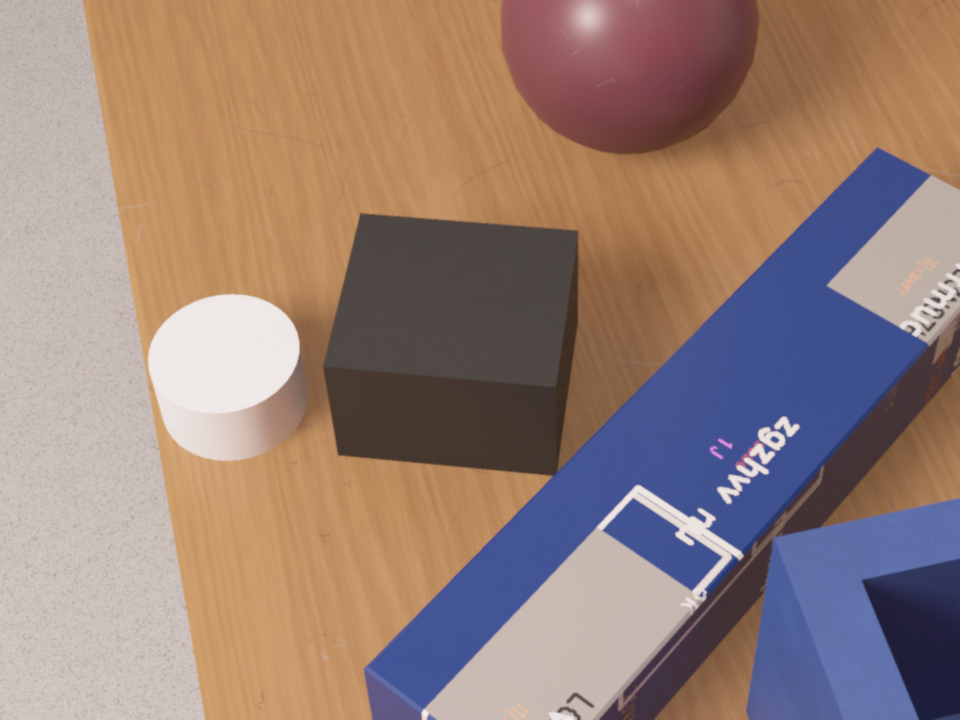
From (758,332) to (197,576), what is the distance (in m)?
0.152

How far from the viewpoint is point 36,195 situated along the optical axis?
1.466 m

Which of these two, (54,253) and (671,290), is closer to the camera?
(671,290)

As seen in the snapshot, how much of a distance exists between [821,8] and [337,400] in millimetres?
221

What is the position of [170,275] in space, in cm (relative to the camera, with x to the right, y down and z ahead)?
(-8.7, -2.4, 52.6)

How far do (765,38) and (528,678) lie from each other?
25.3 cm

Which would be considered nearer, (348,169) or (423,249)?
(423,249)

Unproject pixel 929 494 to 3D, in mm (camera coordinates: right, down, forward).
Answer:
(114, 34, 471)

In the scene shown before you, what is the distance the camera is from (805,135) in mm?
551

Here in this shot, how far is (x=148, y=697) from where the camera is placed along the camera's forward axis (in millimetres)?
1189

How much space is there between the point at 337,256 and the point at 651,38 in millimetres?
108

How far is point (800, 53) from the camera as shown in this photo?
1.878 feet

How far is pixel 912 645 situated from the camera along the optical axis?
398mm

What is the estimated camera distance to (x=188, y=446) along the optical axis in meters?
0.486

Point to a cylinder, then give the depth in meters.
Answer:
(229,377), 0.476 meters

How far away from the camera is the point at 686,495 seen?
1.420 ft

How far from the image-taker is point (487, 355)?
0.456 metres

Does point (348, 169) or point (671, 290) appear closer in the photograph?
point (671, 290)
